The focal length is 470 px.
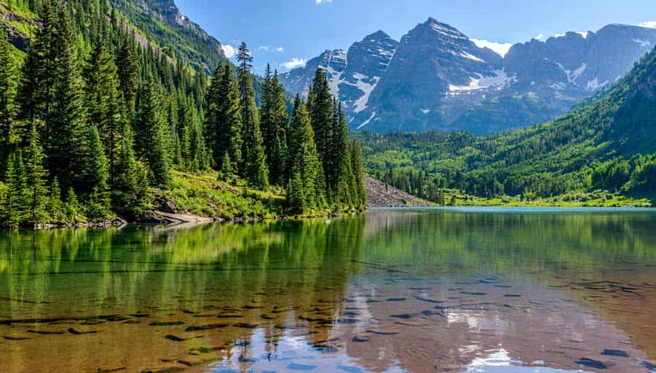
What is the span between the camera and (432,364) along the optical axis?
11375 millimetres

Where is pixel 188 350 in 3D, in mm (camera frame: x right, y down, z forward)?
(-3546, 4166, 11977)

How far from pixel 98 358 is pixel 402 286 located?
1403 centimetres

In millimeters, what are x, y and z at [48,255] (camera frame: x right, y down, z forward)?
(-18399, 4558, 31031)

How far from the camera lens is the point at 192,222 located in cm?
6975

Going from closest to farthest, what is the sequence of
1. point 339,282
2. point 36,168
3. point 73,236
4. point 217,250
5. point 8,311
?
point 8,311, point 339,282, point 217,250, point 73,236, point 36,168

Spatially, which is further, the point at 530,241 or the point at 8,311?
the point at 530,241

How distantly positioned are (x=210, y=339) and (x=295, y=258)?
18.7 metres

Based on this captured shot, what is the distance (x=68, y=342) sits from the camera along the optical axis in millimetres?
12422

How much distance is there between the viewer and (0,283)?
2116cm

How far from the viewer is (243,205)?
78.8 meters

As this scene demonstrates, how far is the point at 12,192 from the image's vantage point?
173 ft

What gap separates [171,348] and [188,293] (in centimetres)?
780

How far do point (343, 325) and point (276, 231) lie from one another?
41.6 m

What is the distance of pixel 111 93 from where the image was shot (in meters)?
72.6

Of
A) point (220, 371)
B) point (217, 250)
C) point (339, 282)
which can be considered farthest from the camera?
point (217, 250)

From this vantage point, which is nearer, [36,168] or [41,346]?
[41,346]

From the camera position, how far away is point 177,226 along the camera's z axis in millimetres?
62938

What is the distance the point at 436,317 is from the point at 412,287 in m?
5.73

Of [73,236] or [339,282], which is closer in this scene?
[339,282]

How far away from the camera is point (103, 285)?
832 inches

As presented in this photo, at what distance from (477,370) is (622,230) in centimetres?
6232

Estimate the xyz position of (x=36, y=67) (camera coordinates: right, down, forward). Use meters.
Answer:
(-43.23, -17.59, 69.81)
